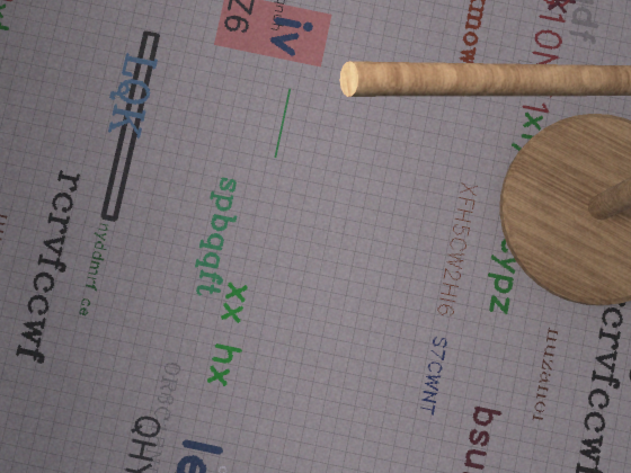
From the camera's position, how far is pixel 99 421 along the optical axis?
2.036 ft

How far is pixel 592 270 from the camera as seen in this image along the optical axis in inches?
24.91

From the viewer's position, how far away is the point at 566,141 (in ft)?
2.105

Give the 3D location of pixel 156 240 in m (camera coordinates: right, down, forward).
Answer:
(-0.094, 0.002, 0.636)

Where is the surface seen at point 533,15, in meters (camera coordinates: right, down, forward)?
(0.133, -0.135, 0.665)

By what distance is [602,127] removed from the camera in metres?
0.644

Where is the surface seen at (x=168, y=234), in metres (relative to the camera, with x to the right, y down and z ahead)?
(-0.087, -0.001, 0.637)

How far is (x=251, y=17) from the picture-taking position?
0.656m

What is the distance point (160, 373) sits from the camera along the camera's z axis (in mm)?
626

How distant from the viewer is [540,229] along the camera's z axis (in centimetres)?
63.4

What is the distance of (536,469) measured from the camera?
0.630 meters

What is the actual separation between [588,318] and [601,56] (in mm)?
159

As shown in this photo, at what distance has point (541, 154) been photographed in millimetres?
640
